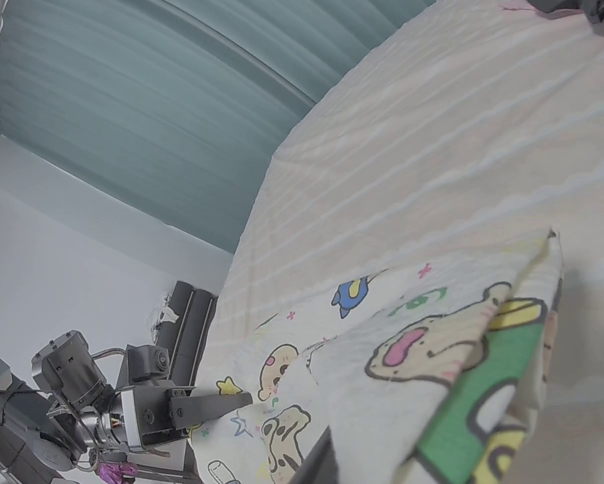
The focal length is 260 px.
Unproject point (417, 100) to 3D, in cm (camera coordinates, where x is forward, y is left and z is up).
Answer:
(41.1, -19.3, 26.1)

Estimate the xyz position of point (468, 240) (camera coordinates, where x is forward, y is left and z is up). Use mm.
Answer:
(199, -146, 5)

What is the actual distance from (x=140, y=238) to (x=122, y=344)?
895 millimetres

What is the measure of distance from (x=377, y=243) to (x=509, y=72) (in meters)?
0.301

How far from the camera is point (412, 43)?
61.5 centimetres

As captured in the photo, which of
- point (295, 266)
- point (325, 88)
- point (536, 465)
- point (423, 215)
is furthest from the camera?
point (325, 88)

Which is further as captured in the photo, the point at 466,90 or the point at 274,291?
the point at 274,291

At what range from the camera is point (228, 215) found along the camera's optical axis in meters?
2.256

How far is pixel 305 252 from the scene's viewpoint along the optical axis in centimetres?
48.7

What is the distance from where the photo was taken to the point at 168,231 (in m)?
2.332

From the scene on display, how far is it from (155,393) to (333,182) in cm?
47.0

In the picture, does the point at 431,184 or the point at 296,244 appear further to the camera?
the point at 296,244

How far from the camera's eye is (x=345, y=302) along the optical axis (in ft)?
0.523

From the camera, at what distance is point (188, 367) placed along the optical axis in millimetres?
1889

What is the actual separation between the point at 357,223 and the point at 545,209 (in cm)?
25.5

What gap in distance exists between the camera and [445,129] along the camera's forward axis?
1.007 feet

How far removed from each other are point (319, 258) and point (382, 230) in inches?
5.48

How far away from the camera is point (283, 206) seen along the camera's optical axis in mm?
769

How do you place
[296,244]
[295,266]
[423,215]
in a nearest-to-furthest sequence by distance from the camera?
[423,215]
[295,266]
[296,244]

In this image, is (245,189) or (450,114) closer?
(450,114)

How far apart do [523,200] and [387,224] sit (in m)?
0.167

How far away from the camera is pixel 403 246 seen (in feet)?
0.889

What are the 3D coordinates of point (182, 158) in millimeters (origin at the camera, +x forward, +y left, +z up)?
(1847, 879, 611)
